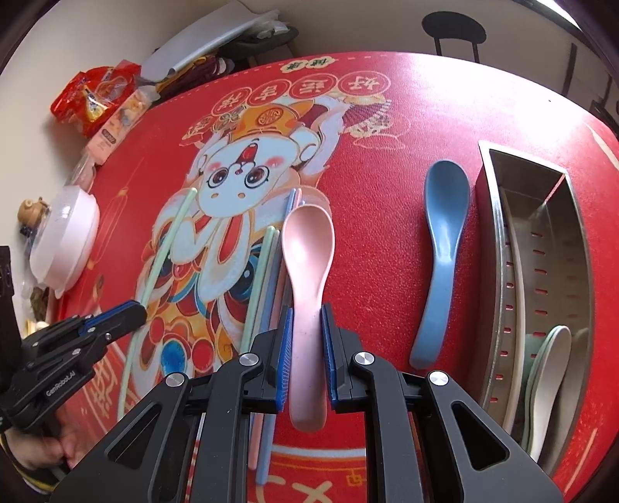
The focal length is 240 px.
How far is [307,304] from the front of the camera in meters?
0.12

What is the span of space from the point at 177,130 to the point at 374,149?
1.175 ft

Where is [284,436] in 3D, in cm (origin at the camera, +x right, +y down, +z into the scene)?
(-1.3, 12.1, 12.9)

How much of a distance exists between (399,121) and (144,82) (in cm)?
80.2

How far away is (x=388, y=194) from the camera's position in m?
0.18

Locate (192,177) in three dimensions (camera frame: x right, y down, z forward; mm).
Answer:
(-139, -99, 263)

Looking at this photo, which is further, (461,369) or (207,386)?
(461,369)

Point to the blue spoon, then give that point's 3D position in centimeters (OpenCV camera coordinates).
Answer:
(441, 252), at (8.5, -0.3, 13.2)

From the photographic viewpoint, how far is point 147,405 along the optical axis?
5.1cm

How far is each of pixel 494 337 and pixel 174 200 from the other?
32.4 centimetres

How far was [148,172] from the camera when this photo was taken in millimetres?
316

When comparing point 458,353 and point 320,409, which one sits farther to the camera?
point 458,353

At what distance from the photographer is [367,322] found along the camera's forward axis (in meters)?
0.15

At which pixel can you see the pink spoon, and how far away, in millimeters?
[308, 248], 127 millimeters

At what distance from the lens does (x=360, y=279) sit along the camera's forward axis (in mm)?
159

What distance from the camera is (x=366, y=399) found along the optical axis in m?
0.06

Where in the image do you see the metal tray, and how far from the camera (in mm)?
(499,271), 96 mm

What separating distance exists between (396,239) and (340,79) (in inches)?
10.31

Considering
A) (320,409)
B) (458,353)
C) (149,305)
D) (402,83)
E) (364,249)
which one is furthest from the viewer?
(402,83)

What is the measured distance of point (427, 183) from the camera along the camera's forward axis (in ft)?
0.50
